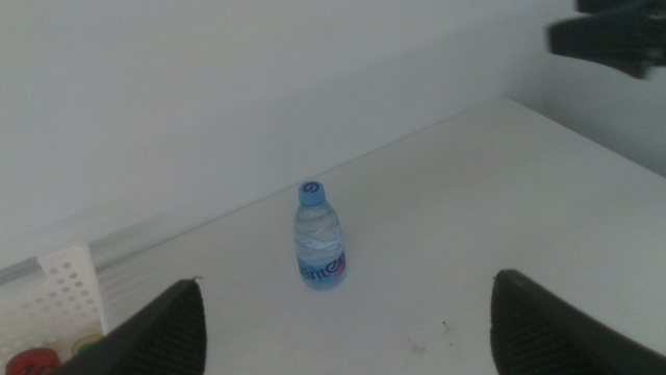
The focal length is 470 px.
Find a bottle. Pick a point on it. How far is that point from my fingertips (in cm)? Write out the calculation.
Where the fingertips would meet: pixel (349, 310), depth ≈ 11.9 cm
Bottle: pixel (317, 229), depth ≈ 56.7 cm
Ahead = object depth - fingertip depth = 56.7 - 11.9 = 44.8 cm
Right of the fingertips ≈ -2.3 cm
Down from the fingertips ≈ 2.0 cm
Distance = √(ahead² + right² + down²) = √(44.8² + (-2.3)² + 2.0²) = 44.9 cm
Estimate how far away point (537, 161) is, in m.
0.775
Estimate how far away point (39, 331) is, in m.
0.568
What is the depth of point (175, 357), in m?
0.099
